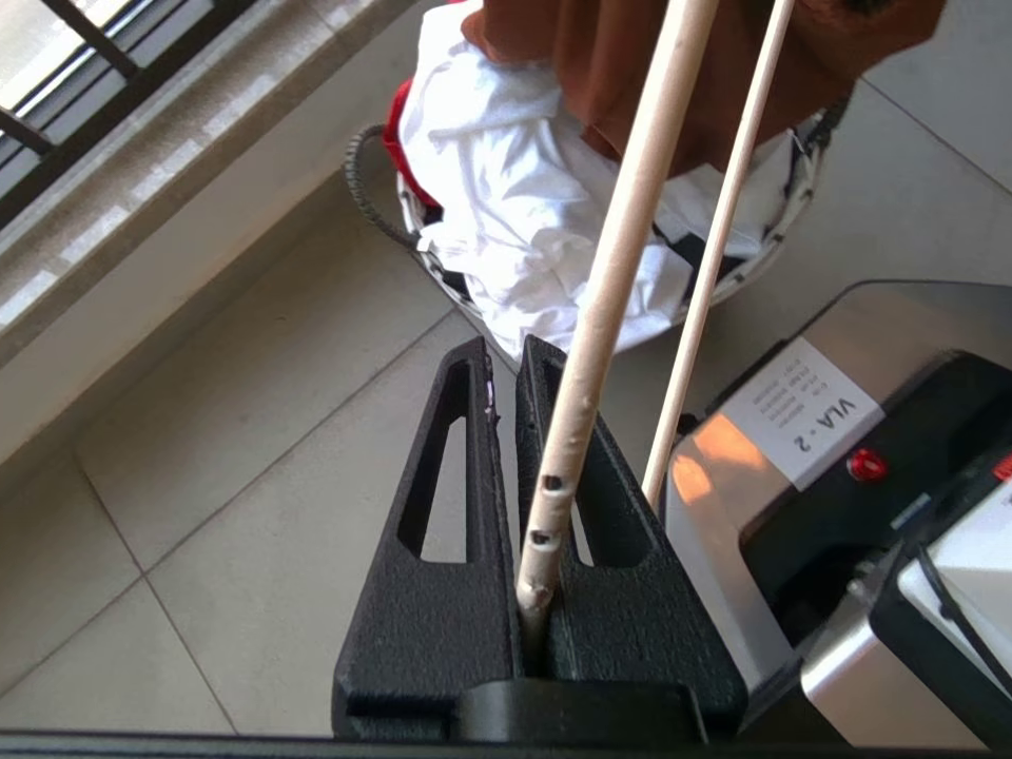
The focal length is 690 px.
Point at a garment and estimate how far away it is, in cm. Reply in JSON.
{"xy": [509, 170], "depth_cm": 57.8}
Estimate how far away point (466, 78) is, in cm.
57.3
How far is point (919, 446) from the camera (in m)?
0.57
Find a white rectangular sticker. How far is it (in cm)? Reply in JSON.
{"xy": [800, 407], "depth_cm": 61.1}
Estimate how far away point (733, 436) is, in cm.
62.5
